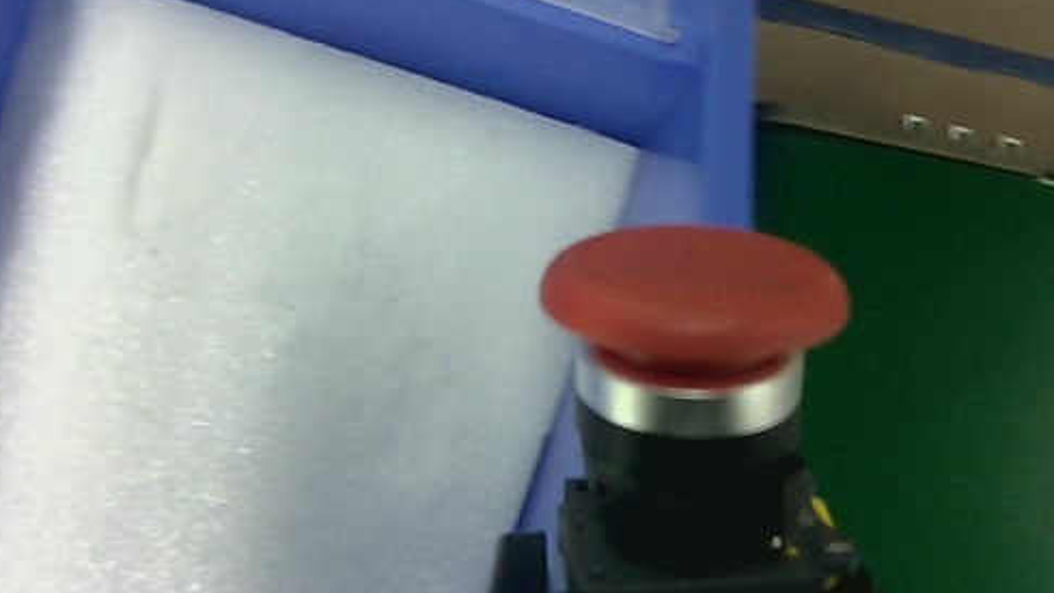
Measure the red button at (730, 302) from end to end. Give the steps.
True span ~ 3.9 cm
Endpoints: (542, 302), (848, 302)
Apparent span = 848 - 542 = 306 px
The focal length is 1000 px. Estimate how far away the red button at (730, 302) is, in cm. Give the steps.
Depth = focal length * true span / apparent span = 1000 * 3.9 / 306 = 12.7 cm
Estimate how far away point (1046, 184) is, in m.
0.274
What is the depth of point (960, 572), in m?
0.277
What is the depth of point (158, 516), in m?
0.271
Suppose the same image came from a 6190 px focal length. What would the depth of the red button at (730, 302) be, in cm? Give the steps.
Depth = focal length * true span / apparent span = 6190 * 3.9 / 306 = 78.9 cm
